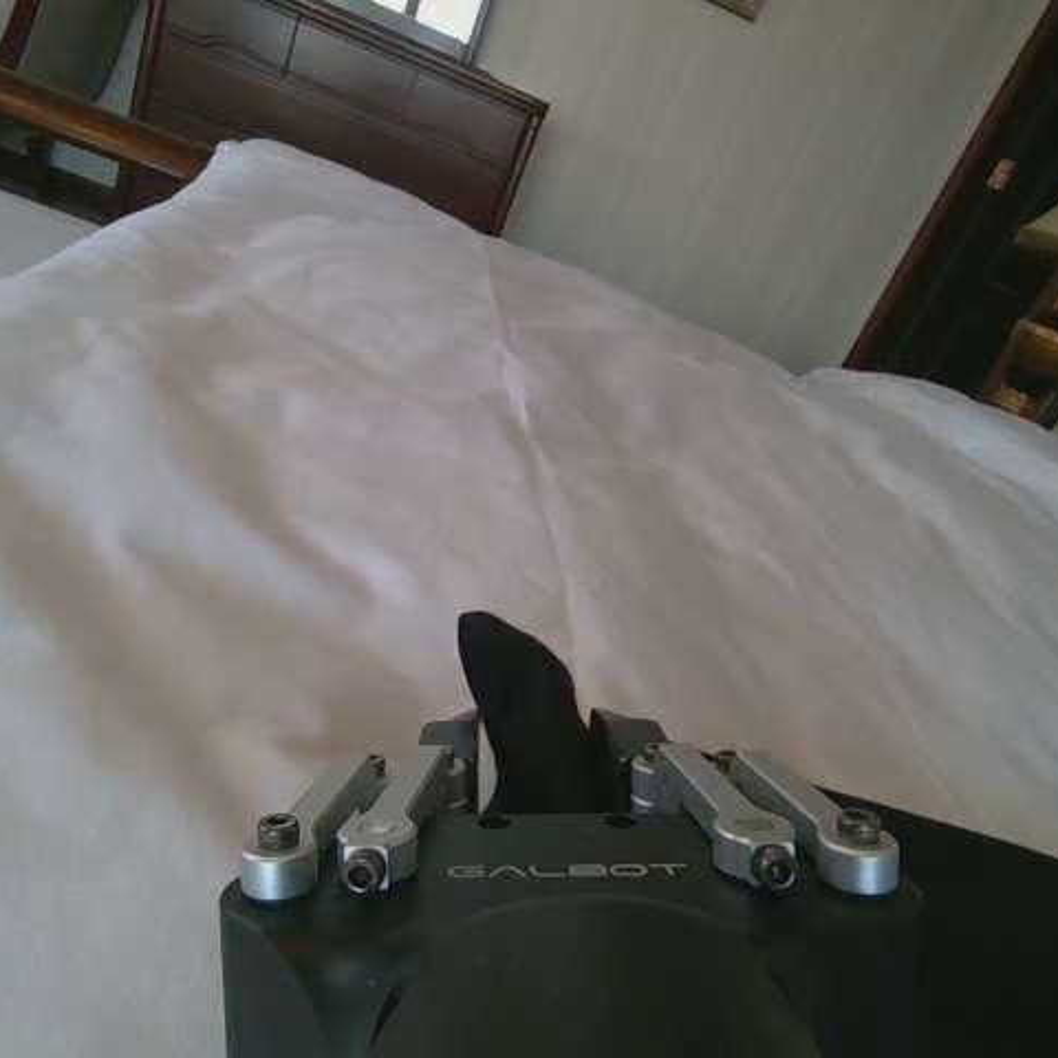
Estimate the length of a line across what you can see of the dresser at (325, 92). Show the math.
Actual size ~ 113.7 cm
Edges: (147, 35), (527, 157)
Apparent size = sqrt((527 - 147)**2 + (157 - 35)**2) = 399 px
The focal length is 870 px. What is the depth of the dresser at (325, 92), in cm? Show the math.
Distance from the camera = focal length * actual size / apparent size = 870 * 113.7 / 399 = 247.9 cm
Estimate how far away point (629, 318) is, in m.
1.029
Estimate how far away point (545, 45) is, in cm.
295.6
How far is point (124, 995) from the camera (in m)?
0.146
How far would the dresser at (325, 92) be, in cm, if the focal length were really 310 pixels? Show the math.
Distance from the camera = focal length * actual size / apparent size = 310 * 113.7 / 399 = 88.3 cm
